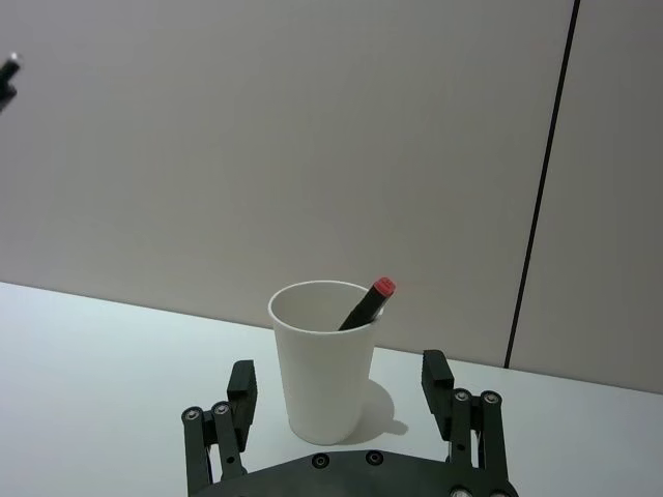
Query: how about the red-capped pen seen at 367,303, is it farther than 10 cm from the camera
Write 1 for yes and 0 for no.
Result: 1
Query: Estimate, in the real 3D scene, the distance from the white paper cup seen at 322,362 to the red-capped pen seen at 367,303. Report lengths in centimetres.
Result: 5.0 cm
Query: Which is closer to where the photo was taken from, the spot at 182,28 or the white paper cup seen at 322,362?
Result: the white paper cup seen at 322,362
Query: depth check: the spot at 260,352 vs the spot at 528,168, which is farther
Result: the spot at 260,352
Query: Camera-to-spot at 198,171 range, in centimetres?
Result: 43.8 cm
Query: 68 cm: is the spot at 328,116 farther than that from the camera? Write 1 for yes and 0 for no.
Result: 0
